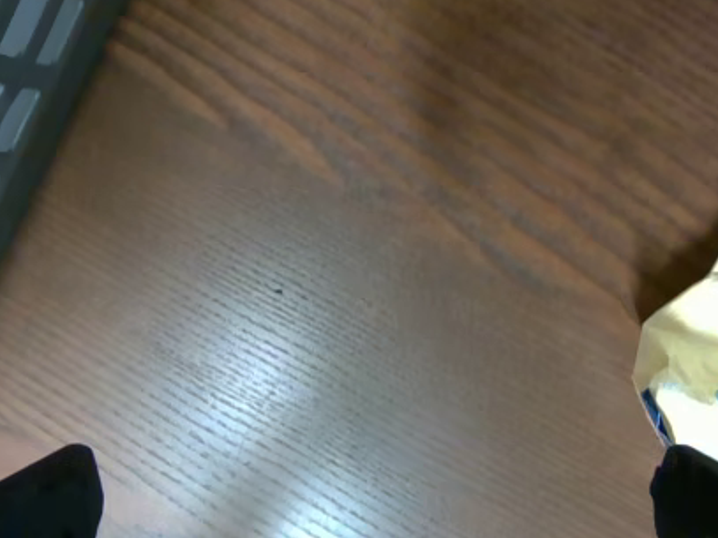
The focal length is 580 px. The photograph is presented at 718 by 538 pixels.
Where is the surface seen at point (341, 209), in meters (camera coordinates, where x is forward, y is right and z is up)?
(0.255, -0.008, 0.027)

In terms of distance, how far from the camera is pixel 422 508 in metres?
0.272

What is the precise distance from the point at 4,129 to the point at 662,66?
25.6 cm

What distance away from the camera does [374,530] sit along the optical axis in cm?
27.6

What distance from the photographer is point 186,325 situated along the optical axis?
0.882 feet

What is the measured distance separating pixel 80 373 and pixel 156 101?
134 mm

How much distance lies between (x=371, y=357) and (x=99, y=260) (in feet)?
0.439

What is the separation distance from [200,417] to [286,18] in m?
0.186

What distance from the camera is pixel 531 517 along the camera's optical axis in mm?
268

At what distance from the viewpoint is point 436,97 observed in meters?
0.245

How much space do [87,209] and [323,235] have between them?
110mm

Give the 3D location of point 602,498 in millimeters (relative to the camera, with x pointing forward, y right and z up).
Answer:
(264, 115, -108)

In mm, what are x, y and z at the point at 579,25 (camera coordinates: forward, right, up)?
(236, 92, 101)

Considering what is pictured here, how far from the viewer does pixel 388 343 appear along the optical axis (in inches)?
10.32

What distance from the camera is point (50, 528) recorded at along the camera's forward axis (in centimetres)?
8.2

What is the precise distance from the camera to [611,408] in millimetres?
258

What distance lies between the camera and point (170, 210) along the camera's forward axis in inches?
10.31

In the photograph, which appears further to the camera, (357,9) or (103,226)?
(103,226)

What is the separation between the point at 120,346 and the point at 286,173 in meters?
0.115

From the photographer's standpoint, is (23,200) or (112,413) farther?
(112,413)

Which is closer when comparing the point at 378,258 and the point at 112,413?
the point at 378,258
